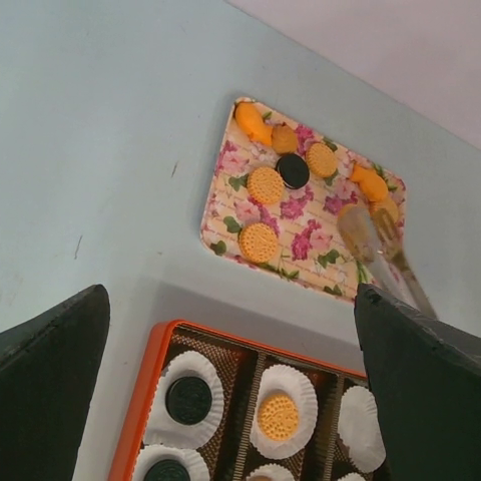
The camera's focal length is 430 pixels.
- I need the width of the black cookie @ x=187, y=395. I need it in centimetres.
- 4.7cm
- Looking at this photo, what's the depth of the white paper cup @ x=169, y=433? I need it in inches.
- 16.4in
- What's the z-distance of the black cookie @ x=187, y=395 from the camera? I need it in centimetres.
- 42.9cm
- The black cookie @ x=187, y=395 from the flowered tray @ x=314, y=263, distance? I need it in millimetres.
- 228mm
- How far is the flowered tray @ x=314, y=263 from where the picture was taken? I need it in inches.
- 21.6in
